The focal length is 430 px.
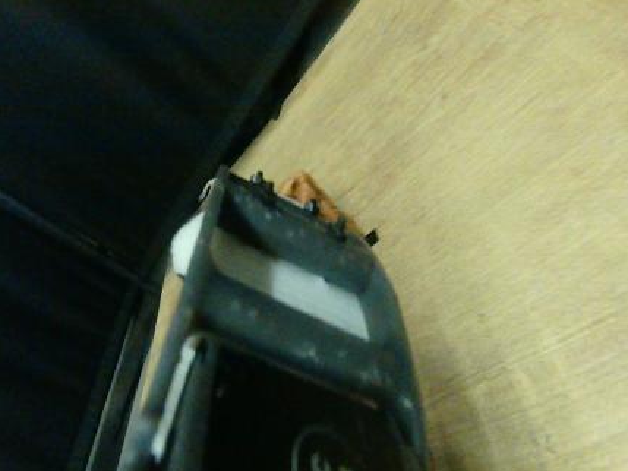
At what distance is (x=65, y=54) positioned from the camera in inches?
16.72

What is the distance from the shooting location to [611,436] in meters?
0.196

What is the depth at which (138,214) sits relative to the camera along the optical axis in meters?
0.559

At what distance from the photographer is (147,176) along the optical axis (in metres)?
0.529

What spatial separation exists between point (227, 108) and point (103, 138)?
0.482 feet

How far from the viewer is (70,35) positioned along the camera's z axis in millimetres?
415

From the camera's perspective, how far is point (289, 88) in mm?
520

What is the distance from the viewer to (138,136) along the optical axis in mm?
496

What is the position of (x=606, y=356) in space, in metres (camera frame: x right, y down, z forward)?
(0.113, 0.047, 0.206)

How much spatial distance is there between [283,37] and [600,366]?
40.2cm

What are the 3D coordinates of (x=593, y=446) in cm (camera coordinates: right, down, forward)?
(10.2, 7.8, 19.8)

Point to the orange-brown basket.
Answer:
[305,185]

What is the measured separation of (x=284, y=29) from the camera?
0.471 meters
